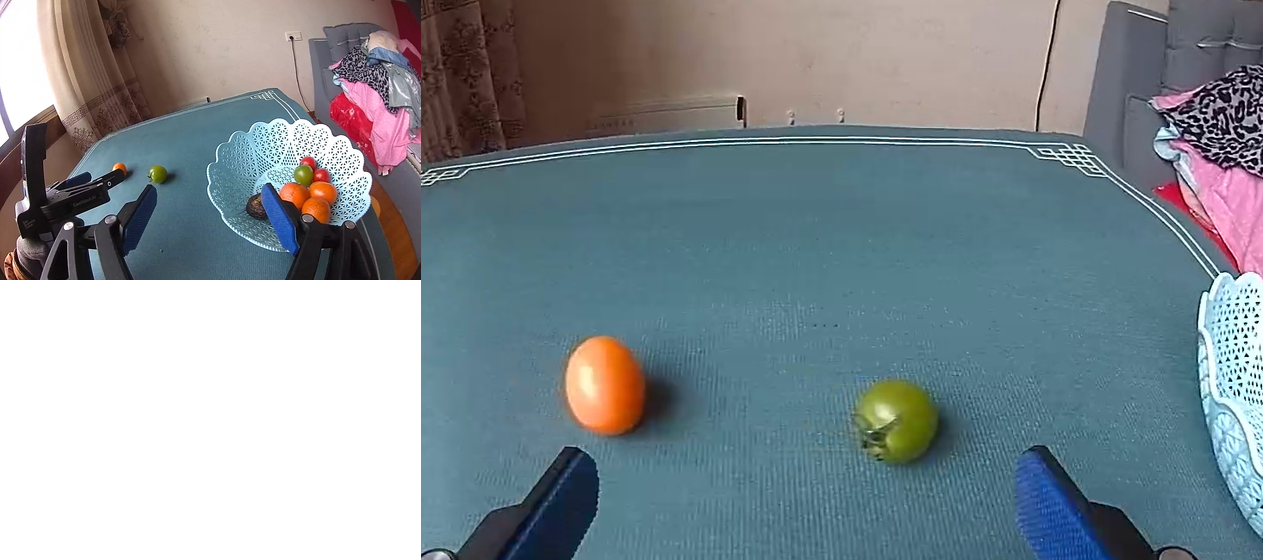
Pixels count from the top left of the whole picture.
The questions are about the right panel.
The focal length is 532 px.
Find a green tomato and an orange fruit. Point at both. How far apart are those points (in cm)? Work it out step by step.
Green tomato: pixel (895, 420), depth ≈ 20.0 cm
Orange fruit: pixel (605, 383), depth ≈ 20.6 cm
Offset in the image plane ≈ 11.7 cm
Depth offset = 20.6 - 20.0 = 0.6 cm
Distance = sqrt(offset in the image plane^2 + depth offset^2) = sqrt(11.7^2 + 0.6^2) = 11.7 cm
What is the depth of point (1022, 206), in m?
0.395
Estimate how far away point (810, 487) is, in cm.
20.6
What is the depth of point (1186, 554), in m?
0.063
